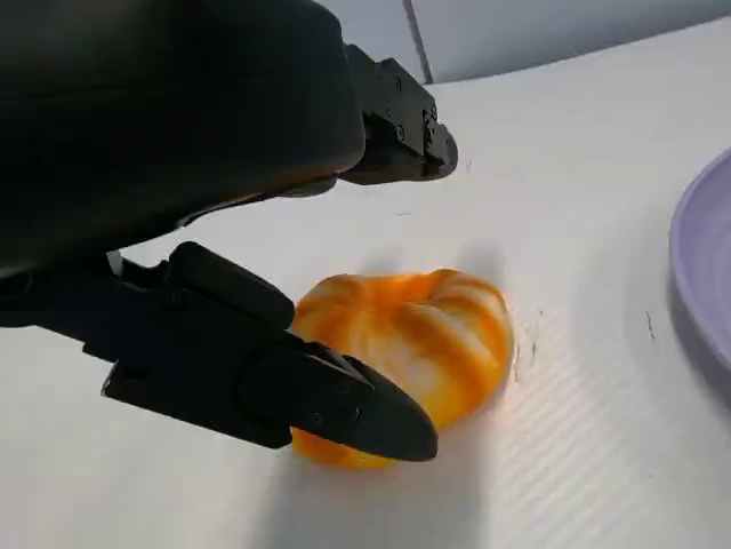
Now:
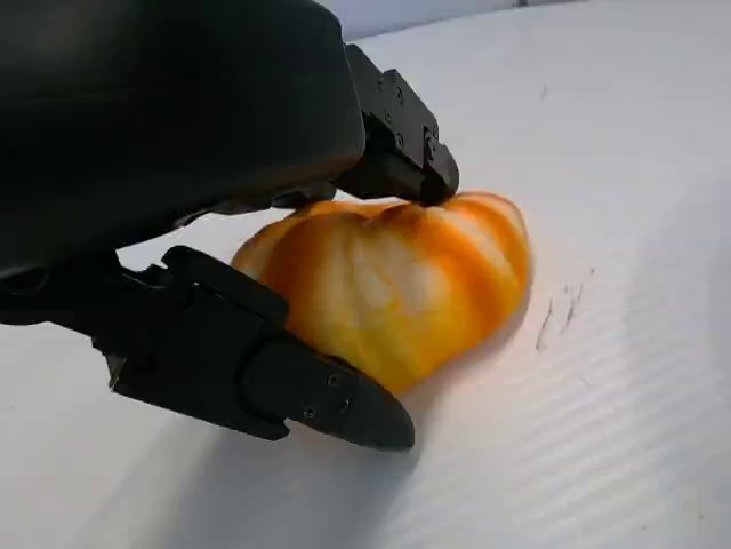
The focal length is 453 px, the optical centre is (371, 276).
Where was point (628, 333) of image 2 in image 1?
[578, 356]
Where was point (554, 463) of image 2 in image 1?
[551, 465]
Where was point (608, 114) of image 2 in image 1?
[521, 178]
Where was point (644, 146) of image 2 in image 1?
[555, 203]
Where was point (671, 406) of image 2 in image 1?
[619, 405]
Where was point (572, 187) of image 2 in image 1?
[509, 243]
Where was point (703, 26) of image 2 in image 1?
[573, 98]
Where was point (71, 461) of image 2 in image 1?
out of view
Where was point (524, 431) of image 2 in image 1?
[524, 446]
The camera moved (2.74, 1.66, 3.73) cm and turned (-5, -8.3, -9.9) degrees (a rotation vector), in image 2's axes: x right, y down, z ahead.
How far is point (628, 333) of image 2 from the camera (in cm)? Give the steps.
Same point in image 1: (578, 356)
Lens distortion: small
Without the rotation = (578, 356) rotated by (5, 8.3, 9.9) degrees = (644, 363)
Shift in y = 363 − 333 = 30 px
Pixels from centre = 363 − 276 = 87 px
Depth = (focal length × move down − pixels from centre × move ahead) / shift = (453 × 1.66 − 87 × 3.73) / 30 = (751.98 − 324.51) / 30 = 427.47 / 30 = 14.2 cm
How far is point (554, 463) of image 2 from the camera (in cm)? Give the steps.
Same point in image 1: (551, 465)
Lens distortion: small
Without the rotation = (551, 465) rotated by (5, 8.3, 9.9) degrees = (590, 465)
Shift in x = 590 − 554 = 36 px
Pixels from centre = 590 − 371 = 219 px
Depth = (focal length × move right − pixels from centre × move ahead) / shift = (453 × 2.74 − 219 × 3.73) / 36 = (1241.22 − 816.87) / 36 = 424.35 / 36 = 11.8 cm
